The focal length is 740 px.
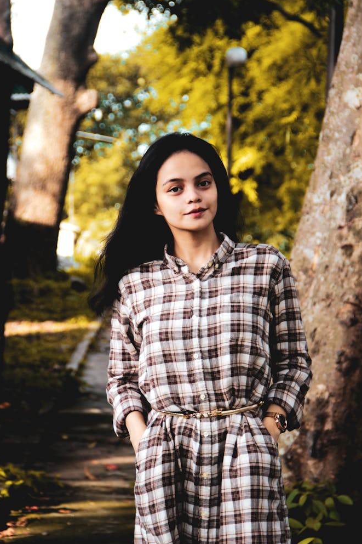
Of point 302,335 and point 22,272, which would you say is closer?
point 302,335

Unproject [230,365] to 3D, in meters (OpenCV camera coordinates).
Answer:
(0.15, 0.29, 2.29)

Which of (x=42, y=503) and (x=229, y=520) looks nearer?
(x=229, y=520)

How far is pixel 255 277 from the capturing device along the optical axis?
7.79 feet

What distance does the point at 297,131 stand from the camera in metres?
14.8

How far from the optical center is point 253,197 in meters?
16.4

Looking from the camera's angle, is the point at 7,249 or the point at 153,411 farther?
the point at 7,249

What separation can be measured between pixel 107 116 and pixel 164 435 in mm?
50011

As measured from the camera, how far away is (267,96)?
51.5 ft

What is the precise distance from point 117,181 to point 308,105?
3710cm

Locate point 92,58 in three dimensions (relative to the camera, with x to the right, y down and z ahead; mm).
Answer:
(-1792, -4335, 15168)

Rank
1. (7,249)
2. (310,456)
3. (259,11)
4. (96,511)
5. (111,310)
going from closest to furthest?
(111,310) → (310,456) → (96,511) → (7,249) → (259,11)

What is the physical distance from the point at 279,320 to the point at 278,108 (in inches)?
531

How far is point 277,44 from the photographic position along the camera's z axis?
1499 centimetres

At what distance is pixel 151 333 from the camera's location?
2408 mm

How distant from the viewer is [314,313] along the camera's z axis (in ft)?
14.3

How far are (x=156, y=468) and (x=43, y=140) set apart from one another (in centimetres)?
1353

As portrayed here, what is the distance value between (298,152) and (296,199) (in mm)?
2022

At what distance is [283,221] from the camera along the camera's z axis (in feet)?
55.5

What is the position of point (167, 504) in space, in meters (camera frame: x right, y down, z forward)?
(-0.04, 0.70, 2.23)

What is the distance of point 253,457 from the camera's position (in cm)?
223

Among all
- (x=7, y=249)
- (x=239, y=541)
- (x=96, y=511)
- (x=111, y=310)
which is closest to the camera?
(x=239, y=541)

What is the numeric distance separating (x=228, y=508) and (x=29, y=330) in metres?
10.5
